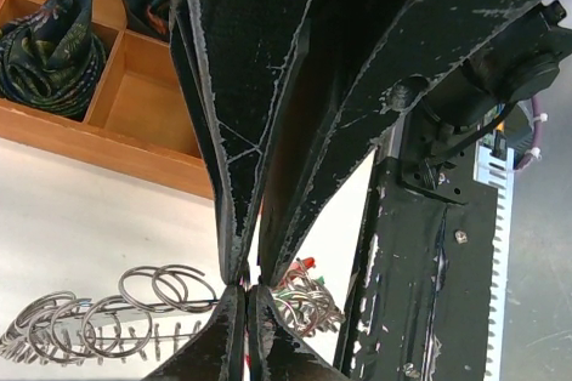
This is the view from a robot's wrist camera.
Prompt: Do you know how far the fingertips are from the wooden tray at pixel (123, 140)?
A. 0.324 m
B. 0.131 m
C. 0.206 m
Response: C. 0.206 m

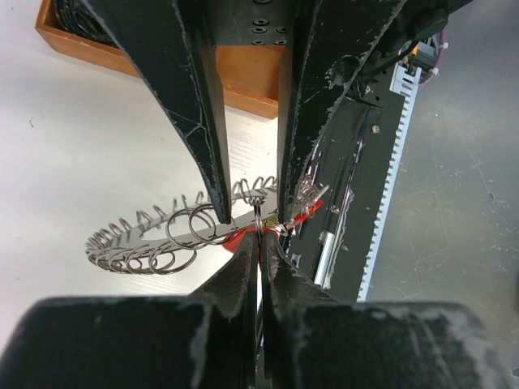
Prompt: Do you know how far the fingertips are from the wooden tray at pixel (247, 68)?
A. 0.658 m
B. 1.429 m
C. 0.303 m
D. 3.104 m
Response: C. 0.303 m

